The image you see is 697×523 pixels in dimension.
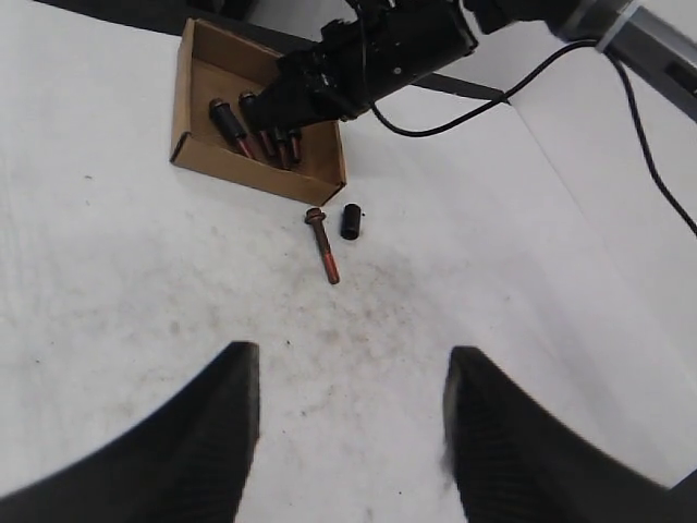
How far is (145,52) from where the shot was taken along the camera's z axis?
50.9 cm

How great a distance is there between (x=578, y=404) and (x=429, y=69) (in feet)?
1.28

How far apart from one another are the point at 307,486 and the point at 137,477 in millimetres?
329

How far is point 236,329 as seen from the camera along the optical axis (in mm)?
400

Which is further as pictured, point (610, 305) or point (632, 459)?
point (610, 305)

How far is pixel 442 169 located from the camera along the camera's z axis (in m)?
0.69

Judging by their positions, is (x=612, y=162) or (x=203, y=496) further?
(x=612, y=162)

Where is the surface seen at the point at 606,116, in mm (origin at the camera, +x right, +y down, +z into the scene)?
(383, -182, 811)

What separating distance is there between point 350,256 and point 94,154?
232 millimetres

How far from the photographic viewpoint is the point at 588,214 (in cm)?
84.1

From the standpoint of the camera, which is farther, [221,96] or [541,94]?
[541,94]

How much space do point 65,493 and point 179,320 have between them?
13.01 inches

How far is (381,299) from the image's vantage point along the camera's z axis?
1.646 ft

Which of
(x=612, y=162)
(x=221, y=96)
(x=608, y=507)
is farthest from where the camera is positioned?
(x=612, y=162)

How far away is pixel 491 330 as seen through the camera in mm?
564

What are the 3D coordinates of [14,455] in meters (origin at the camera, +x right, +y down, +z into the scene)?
(-0.177, 0.115, 0.286)

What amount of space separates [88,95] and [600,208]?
711 mm

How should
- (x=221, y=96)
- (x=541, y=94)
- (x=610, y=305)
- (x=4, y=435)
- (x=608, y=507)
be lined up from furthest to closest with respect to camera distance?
(x=541, y=94) > (x=610, y=305) > (x=221, y=96) > (x=4, y=435) > (x=608, y=507)

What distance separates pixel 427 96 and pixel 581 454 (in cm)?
74.6

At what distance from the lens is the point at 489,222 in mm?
682

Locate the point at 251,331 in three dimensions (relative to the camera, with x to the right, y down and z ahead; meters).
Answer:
(-0.074, 0.071, 0.406)

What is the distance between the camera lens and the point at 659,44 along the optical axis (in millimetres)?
349

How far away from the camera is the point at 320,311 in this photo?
1.486 ft
